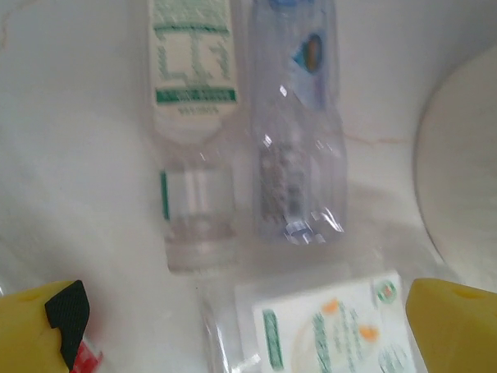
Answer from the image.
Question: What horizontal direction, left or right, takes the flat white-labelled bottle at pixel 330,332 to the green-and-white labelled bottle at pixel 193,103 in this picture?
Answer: left

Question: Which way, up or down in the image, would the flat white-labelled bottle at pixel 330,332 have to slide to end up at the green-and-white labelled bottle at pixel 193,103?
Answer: up

